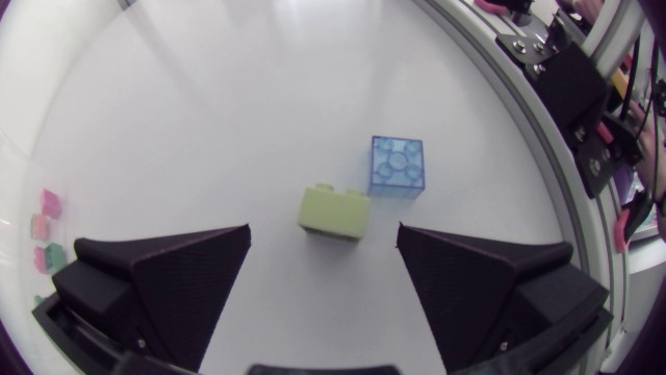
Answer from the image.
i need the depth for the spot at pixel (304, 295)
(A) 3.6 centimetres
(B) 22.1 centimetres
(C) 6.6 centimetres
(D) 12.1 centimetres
D
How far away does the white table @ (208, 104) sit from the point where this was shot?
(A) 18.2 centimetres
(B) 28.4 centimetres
A
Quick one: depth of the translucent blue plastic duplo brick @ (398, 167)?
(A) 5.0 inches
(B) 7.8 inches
A
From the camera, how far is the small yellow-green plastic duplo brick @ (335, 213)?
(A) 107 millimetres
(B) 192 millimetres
A
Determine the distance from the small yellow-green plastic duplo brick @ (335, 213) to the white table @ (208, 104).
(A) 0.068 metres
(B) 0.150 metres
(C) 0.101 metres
B
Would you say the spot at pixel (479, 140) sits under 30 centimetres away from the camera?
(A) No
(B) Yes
B
